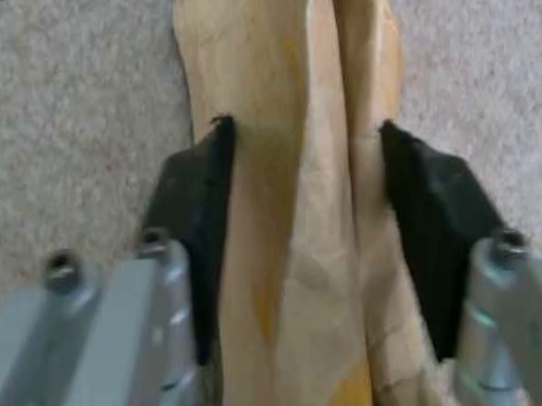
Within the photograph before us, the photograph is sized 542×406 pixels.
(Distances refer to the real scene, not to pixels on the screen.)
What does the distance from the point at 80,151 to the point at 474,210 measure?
4.42 inches

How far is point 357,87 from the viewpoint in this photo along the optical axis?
13.1cm

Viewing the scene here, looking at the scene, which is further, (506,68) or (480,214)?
(506,68)

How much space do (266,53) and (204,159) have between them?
0.036 meters

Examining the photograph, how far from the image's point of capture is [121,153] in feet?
0.466

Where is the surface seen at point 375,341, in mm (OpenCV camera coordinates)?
(29, 29, 125)

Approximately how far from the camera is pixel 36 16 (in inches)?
5.28

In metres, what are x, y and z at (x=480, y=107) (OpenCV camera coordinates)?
(0.103, -0.036, 0.213)

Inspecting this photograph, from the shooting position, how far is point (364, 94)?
0.428 ft

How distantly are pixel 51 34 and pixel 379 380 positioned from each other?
0.412ft

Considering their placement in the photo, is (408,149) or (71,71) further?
(71,71)

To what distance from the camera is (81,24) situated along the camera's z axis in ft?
0.457

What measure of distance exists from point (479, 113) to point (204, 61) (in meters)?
0.143

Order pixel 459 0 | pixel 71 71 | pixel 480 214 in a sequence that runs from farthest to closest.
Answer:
pixel 459 0 > pixel 71 71 > pixel 480 214

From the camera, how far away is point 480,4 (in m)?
0.219

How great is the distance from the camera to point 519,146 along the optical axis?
22.2cm

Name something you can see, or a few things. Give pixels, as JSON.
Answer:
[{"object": "folded paper", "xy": [303, 191]}]

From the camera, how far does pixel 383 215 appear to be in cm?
12.7
